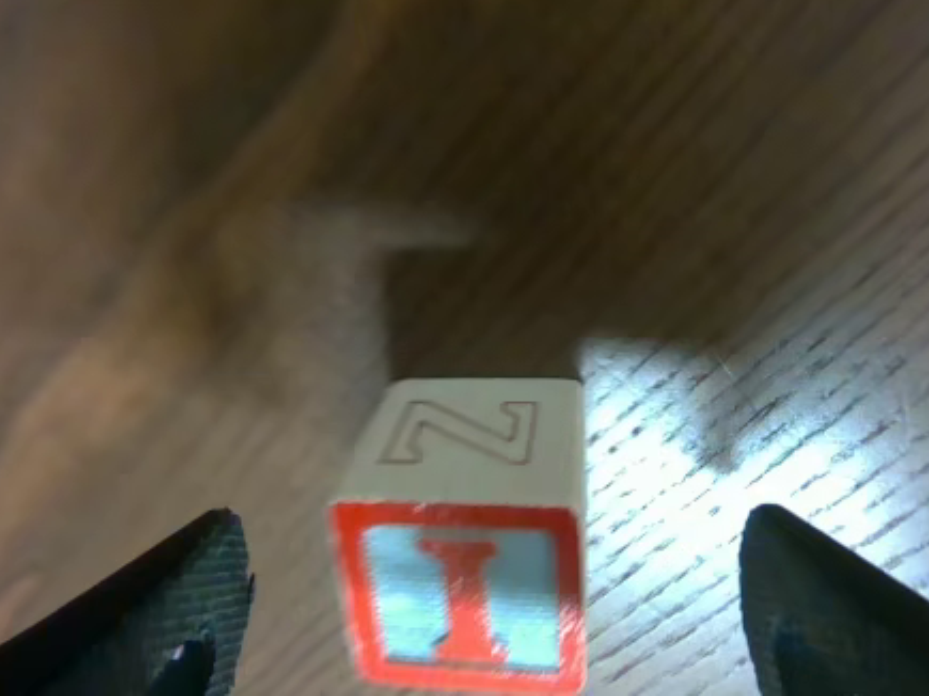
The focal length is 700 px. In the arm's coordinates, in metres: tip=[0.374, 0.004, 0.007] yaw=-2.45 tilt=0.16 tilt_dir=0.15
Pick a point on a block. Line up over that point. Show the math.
Block: pixel (460, 502)
Where the gripper would land: (483, 563)
Error right in the image ≈ -0.001 m
Error up in the image ≈ 0.018 m
Image right, in the arm's axes = (cos(yaw), sin(yaw)) = (cos(-2.45), sin(-2.45)) = (-0.770, -0.638)
Image up, in the arm's axes = (-sin(yaw), cos(yaw)) = (0.638, -0.770)
Move = error right × image right + error up × image up = -0.001 × (-0.770, -0.638) + 0.018 × (0.638, -0.770) = (0.012, -0.013) m
Goal = tip + move = (0.374, 0.004) + (0.012, -0.013) = (0.386, -0.009) m
Distance to move = √(0.012² + (-0.013)²) = 0.018 m
Lined up before moving (within 0.02 m)? 0.018 < 0.02, so yes
